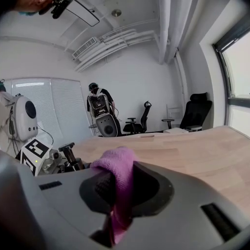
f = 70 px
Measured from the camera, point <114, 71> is 2022 mm away.
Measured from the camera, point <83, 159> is 385 mm away.
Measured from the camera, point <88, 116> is 2576 mm away.
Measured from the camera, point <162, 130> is 1979 mm away.
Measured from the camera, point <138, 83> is 1894 mm away.
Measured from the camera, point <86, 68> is 2345 mm away.
